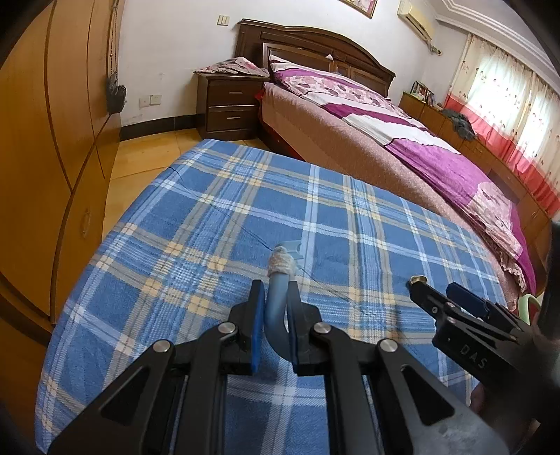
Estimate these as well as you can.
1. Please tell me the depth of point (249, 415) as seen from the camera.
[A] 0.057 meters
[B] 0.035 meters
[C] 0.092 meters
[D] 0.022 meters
[C]
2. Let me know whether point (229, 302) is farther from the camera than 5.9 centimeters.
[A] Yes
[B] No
[A]
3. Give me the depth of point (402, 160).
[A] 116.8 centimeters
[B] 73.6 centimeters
[B]
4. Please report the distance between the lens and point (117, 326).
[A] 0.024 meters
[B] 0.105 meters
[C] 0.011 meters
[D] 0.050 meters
[B]
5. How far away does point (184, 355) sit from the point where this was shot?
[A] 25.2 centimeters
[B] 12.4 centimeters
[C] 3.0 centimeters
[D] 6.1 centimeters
[D]
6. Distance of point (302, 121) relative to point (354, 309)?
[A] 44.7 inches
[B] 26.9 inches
[A]
